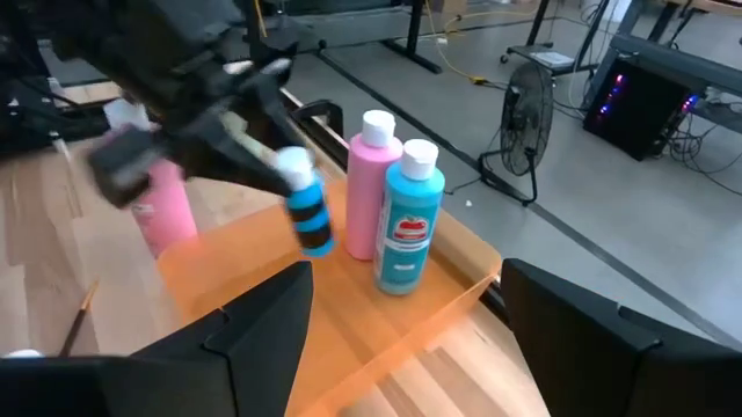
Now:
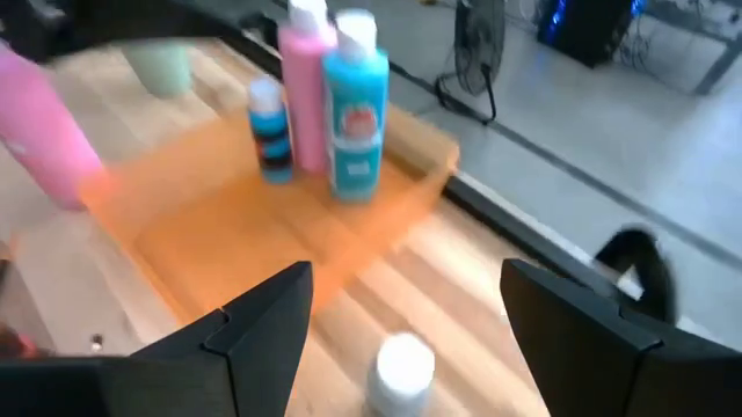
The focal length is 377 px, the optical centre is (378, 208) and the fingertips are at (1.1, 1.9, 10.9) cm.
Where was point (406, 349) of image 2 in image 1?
out of view
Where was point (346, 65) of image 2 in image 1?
[406, 179]
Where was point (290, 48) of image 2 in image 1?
[359, 156]
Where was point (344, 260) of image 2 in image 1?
[382, 358]
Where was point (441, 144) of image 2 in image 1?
[485, 253]
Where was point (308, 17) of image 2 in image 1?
[379, 134]
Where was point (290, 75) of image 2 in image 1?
[355, 178]
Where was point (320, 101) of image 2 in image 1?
[378, 203]
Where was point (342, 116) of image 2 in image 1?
[397, 221]
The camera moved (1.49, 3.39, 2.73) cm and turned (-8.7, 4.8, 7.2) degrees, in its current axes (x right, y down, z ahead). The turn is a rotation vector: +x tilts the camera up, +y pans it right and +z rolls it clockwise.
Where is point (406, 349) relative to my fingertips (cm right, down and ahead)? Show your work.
Same point in image 1: out of view, so can't triangulate
Depth by eye ≈ 18.0 cm
Right of the camera = (x - centre x) · depth / focal length = (406 - 378) · 18.0 / 377 = 1.3 cm
Down from the camera = (y - centre y) · depth / focal length = (349 - 208) · 18.0 / 377 = 6.7 cm
From the fingertips = (right, down, depth) - fingertips = (1.3, 6.7, 18.0) - (1.1, 1.9, 10.9) = (0.2, 4.8, 7.1) cm
If I closed now, would that point be between the fingertips? no
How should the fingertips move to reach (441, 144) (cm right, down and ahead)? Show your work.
Same point in image 1: (485, 253)
Lens distortion: small
Without the rotation = (485, 253) rotated by (8.7, -4.8, -7.2) degrees = (452, 184)
Parallax in y = 184 - 144 = 40 px
Pixels from centre = 184 - 208 = -24 px
Depth = (focal length · move down - pixels from centre · move ahead) / parallax = (377 · 3.39 - (-24) · 2.73) / 40 = (1278.03 - (-65.52)) / 40 = 1343.55 / 40 = 33.6 cm
Right of the camera = (x - centre x) · depth / focal length = (441 - 378) · 33.6 / 377 = 5.6 cm
Down from the camera = (y - centre y) · depth / focal length = (144 - 208) · 33.6 / 377 = -5.7 cm
From the fingertips = (right, down, depth) - fingertips = (5.6, -5.7, 33.6) - (1.1, 1.9, 10.9) = (4.5, -7.6, 22.7) cm
If I closed now, would that point be between the fingertips? no
